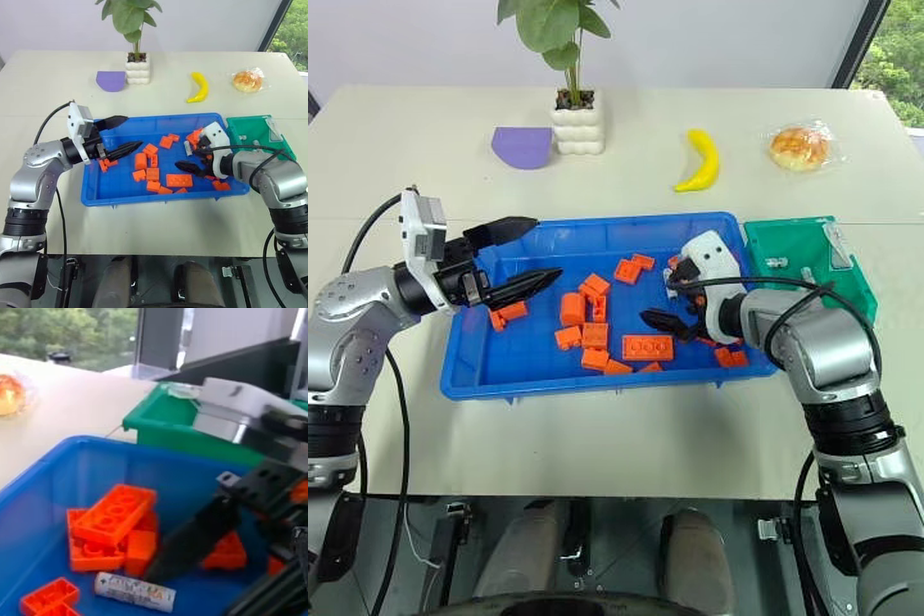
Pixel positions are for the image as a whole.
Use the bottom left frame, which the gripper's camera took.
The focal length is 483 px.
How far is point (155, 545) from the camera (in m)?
0.307
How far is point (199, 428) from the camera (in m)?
0.223
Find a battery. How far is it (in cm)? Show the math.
Position in the image: (134, 592)
Edge pixels: (95, 581), (173, 602)
Apparent span = √((173 - 95)² + (602 - 581)²) = 81 px
Real span ≈ 4.7 cm
Depth = focal length · real span / apparent span = 483 · 4.7 / 81 = 28.0 cm
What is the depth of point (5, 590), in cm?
28.0
